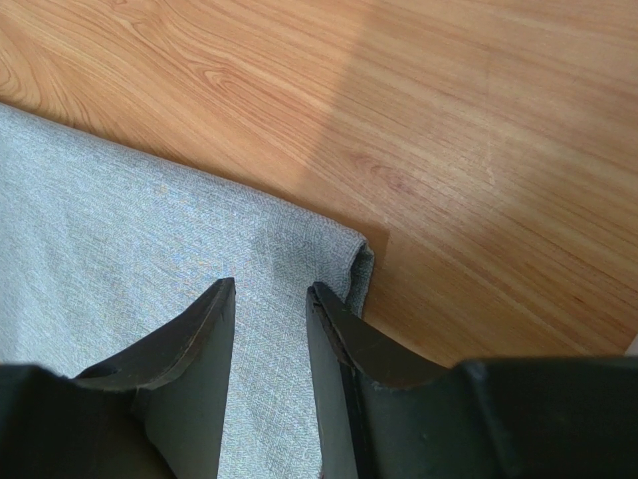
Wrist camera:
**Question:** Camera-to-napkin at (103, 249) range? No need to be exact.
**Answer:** The z-distance from the camera to the napkin at (103, 249) is 226 mm.

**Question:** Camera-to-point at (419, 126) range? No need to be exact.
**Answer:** The z-distance from the camera to the point at (419, 126) is 124 mm.

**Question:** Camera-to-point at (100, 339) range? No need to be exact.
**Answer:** The z-distance from the camera to the point at (100, 339) is 253 mm.

